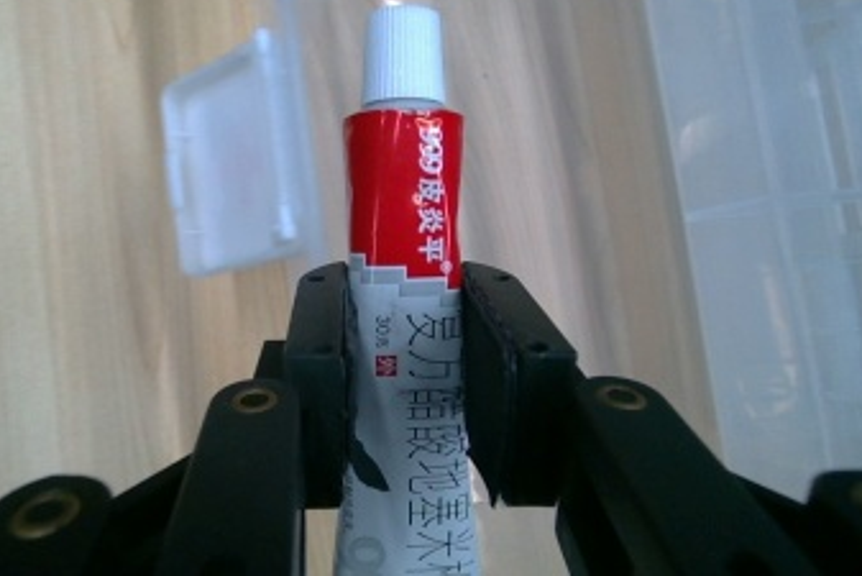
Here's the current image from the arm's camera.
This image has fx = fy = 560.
Could a parallel gripper set to 30 mm close around the ribbed white screw cap? Yes or no? yes
